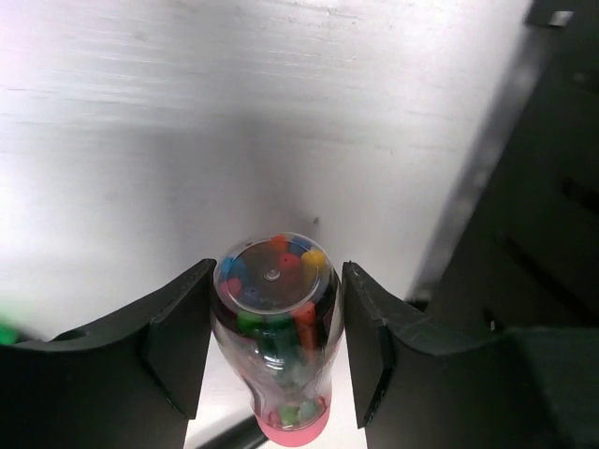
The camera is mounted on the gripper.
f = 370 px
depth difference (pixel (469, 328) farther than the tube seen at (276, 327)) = 55 millimeters
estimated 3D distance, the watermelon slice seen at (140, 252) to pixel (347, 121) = no watermelon slice in this image
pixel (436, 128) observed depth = 160 millimeters
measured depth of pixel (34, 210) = 149 millimeters
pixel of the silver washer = not in this picture
